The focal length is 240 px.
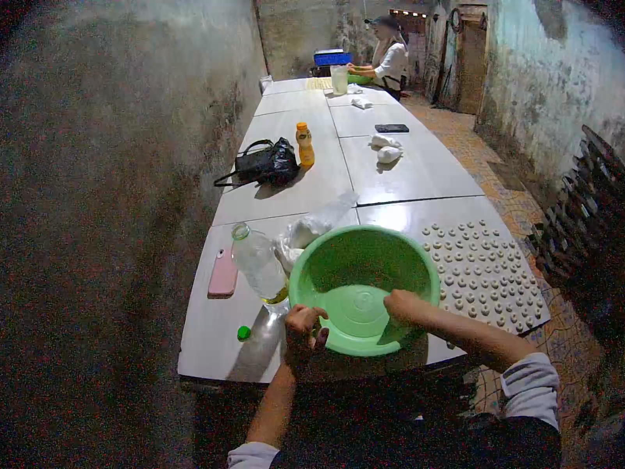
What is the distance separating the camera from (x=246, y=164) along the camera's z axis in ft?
3.021

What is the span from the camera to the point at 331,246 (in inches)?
20.57

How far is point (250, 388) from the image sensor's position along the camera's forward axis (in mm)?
385

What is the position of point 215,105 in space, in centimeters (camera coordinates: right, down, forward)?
(-75.9, -101.2, 157.9)

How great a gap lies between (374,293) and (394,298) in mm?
149

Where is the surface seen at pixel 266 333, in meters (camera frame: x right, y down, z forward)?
(-0.107, 0.225, 0.510)

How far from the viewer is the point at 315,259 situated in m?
0.523

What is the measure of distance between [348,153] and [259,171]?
0.366m

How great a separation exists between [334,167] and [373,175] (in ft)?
0.494

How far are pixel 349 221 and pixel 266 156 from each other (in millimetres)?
435

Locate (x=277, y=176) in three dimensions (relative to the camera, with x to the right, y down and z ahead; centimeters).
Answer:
(-12.2, -20.6, 82.5)

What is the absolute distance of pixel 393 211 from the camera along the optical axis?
70.8 centimetres

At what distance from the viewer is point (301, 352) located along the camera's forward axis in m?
0.374

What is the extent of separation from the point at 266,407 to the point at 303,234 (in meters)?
0.425

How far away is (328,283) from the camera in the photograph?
0.522m

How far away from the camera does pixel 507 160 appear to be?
2106 millimetres

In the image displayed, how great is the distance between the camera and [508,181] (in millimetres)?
2001

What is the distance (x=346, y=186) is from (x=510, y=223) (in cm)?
197.1
